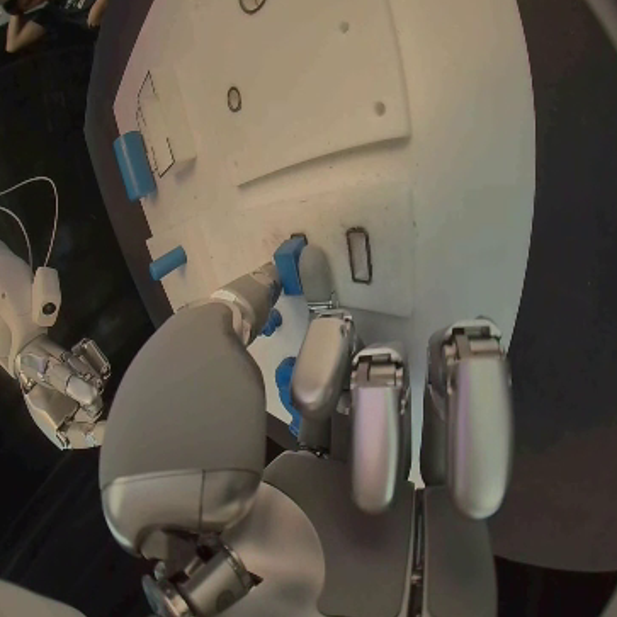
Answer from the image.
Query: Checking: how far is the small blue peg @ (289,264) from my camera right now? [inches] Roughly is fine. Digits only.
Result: 5
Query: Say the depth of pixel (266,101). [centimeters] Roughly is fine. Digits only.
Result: 10
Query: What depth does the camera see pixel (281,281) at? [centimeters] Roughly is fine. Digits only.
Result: 12
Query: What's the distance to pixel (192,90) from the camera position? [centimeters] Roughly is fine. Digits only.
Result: 12
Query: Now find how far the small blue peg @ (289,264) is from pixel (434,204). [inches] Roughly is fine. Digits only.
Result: 3
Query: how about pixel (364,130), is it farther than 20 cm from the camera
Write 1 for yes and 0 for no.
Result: 0
